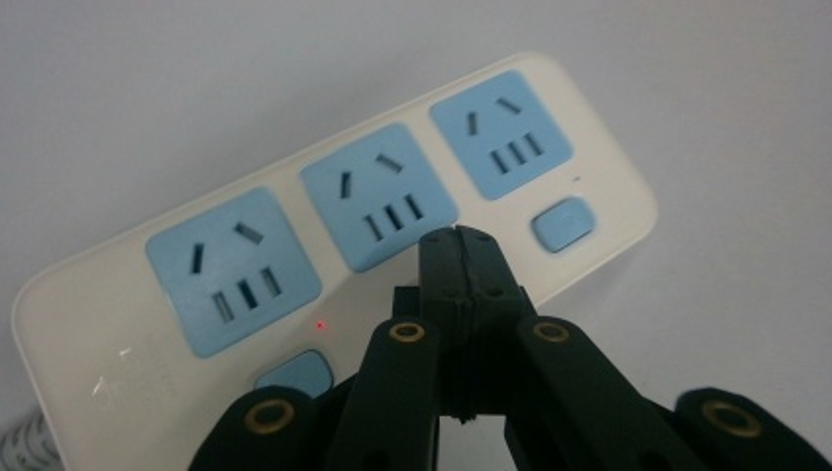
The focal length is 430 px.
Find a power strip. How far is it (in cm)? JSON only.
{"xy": [232, 299], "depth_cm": 10.5}
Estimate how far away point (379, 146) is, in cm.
12.1
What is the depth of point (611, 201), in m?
0.127
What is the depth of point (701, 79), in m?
0.181
